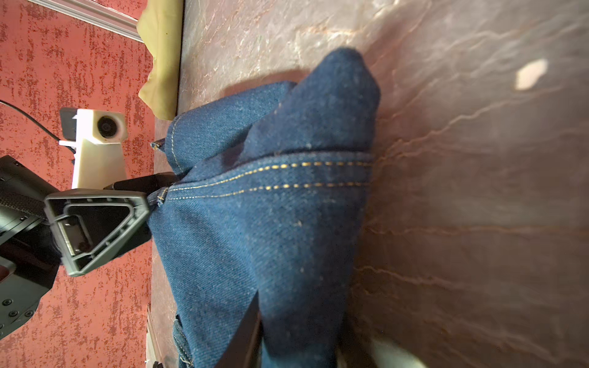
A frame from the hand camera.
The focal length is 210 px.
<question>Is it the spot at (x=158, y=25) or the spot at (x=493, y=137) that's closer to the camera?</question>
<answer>the spot at (x=493, y=137)</answer>
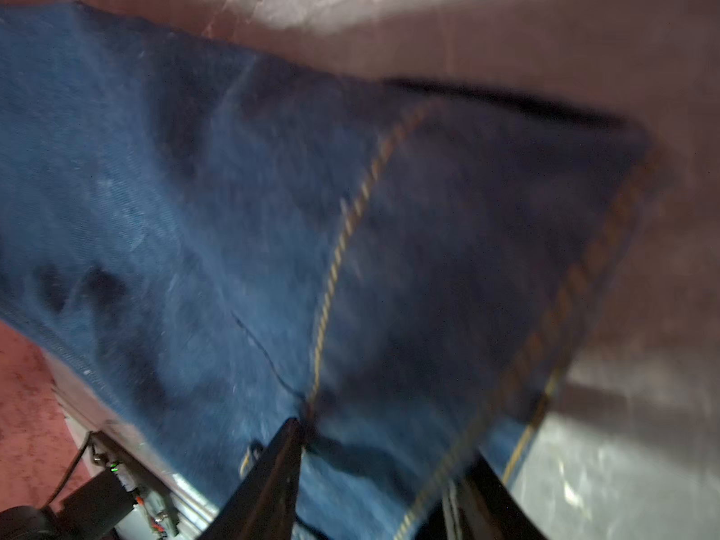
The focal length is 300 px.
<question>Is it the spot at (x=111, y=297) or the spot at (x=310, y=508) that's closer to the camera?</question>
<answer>the spot at (x=310, y=508)</answer>
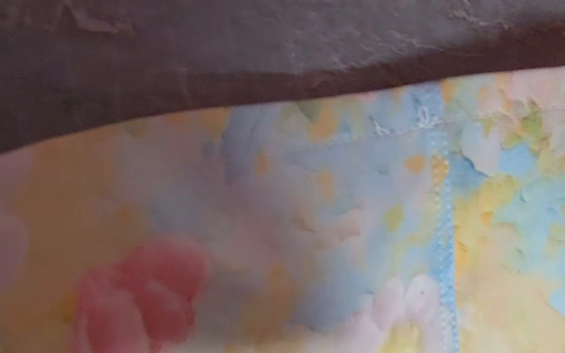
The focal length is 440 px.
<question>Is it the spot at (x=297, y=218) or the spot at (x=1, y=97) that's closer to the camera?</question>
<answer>the spot at (x=1, y=97)</answer>
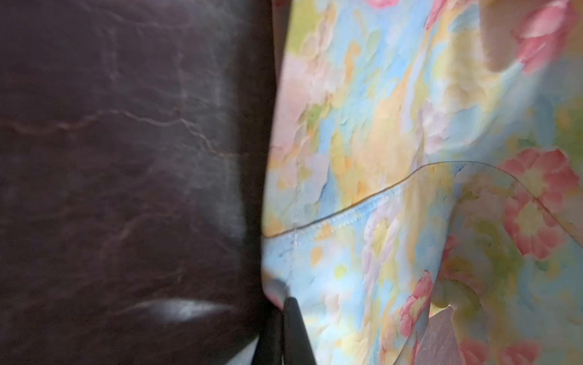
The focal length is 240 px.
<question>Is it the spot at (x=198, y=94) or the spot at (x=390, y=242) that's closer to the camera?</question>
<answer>the spot at (x=198, y=94)</answer>
